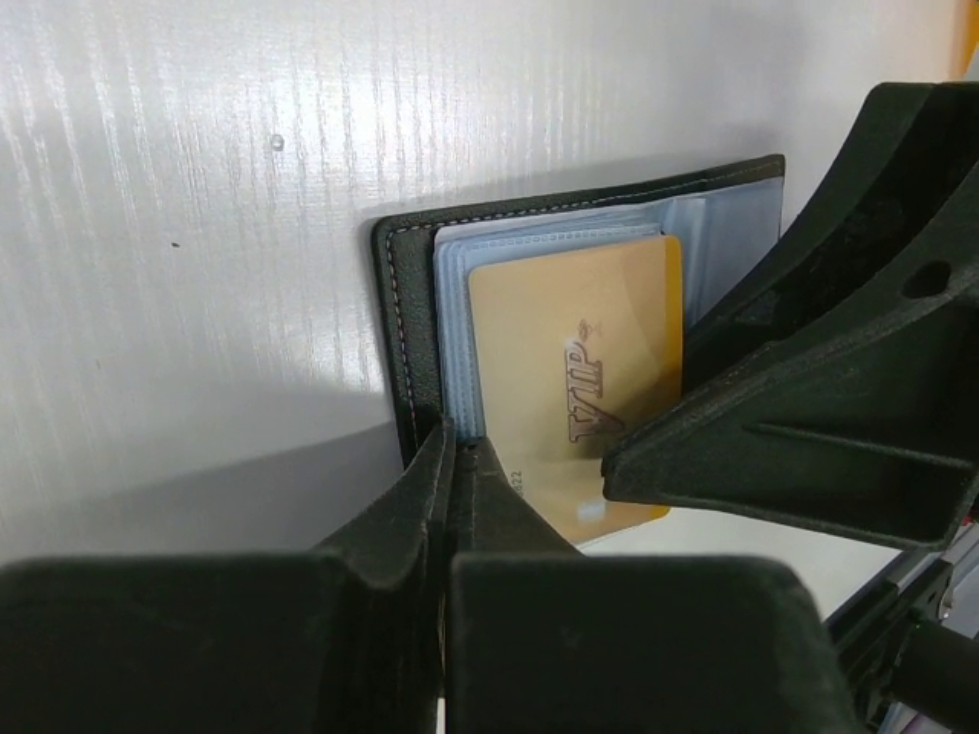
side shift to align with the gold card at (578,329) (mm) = right by 27
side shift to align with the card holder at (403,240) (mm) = left by 14
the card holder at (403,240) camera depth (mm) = 133
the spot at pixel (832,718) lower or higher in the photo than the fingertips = lower
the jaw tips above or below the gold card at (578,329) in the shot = below
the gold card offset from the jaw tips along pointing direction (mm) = 21
